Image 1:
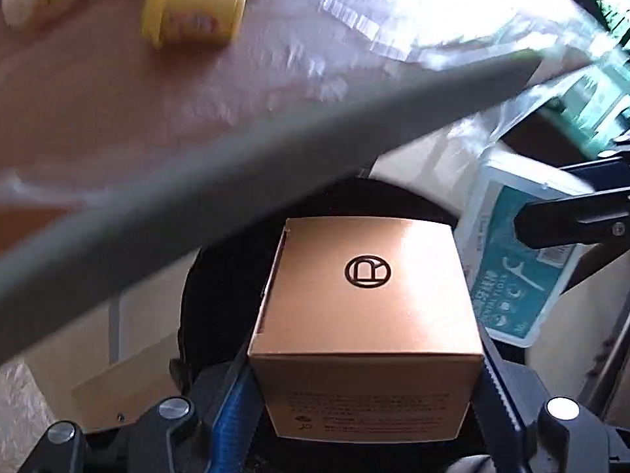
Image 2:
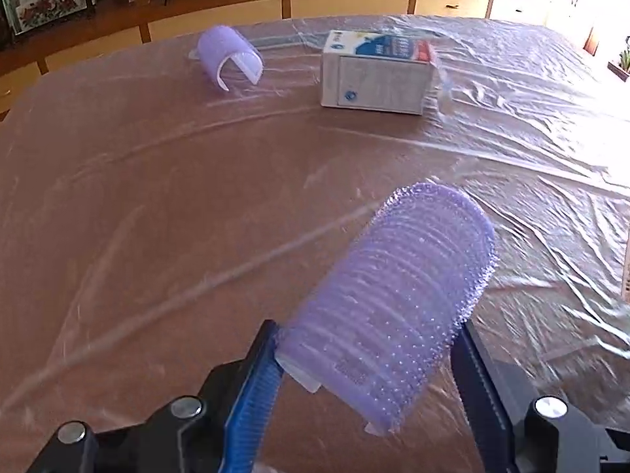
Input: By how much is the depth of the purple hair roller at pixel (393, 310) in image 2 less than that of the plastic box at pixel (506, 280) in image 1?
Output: 0.072 m.
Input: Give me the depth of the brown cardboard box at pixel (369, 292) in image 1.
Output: 0.107 m.
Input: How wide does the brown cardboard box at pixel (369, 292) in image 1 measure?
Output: 0.056 m.
